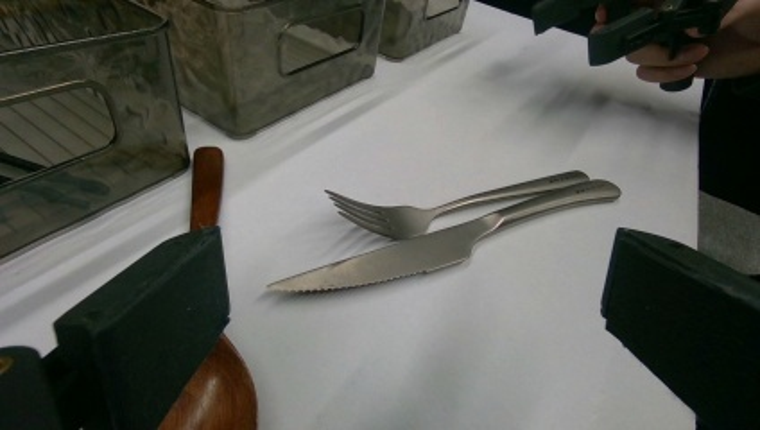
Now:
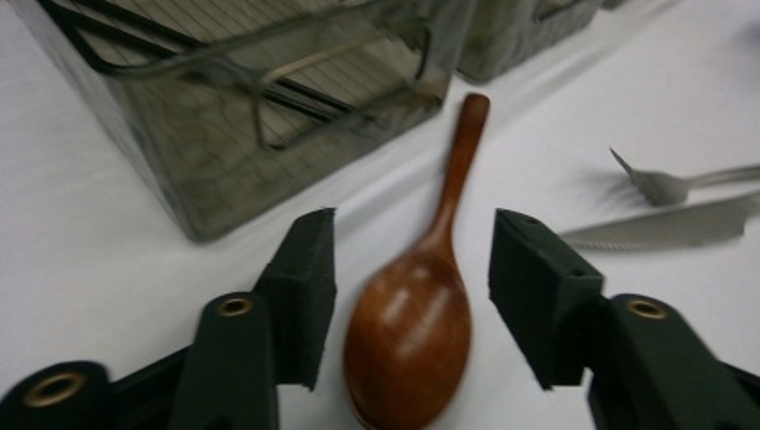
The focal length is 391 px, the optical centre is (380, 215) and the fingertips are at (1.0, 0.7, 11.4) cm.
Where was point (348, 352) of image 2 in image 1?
out of view
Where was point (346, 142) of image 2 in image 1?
[45, 213]
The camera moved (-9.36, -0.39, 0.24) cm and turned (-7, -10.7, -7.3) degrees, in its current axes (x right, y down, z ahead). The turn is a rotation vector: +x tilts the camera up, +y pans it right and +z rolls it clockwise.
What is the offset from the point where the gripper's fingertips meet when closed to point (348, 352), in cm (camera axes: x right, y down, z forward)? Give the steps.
In image 1: out of view, so can't triangulate
Depth by eye ≈ 12.1 cm
Right of the camera = (x - centre x) · depth / focal length = (348 - 380) · 12.1 / 391 = -1.0 cm
Down from the camera = (y - centre y) · depth / focal length = (352 - 215) · 12.1 / 391 = 4.2 cm
From the fingertips = (right, down, depth) - fingertips = (-1.0, 4.2, 12.1) - (1.0, 0.7, 11.4) = (-2.0, 3.5, 0.7) cm
Between the fingers? no
